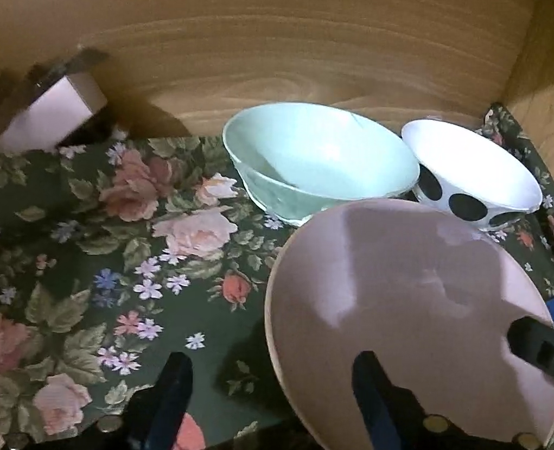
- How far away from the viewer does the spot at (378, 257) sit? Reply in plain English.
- 18.4 cm, roughly.
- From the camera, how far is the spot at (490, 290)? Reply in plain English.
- Depth: 16.8 cm.
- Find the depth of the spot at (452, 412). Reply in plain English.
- About 13.2 cm.
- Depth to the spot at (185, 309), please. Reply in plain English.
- Maybe 17.9 cm.
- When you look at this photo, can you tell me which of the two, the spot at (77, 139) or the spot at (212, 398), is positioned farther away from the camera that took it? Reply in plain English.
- The spot at (77, 139), by depth.
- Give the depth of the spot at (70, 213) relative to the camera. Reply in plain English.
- 18.7 cm, roughly.
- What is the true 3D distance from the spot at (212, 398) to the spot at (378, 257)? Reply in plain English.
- They're about 11.8 cm apart.
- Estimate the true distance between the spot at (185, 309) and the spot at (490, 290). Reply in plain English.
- Close to 18.1 cm.
